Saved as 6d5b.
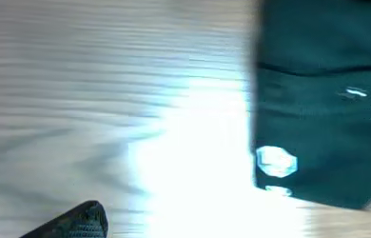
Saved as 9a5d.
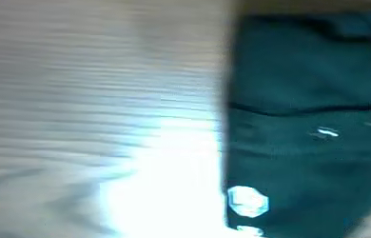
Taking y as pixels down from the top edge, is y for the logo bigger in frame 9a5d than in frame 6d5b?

yes

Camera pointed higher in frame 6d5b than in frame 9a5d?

no

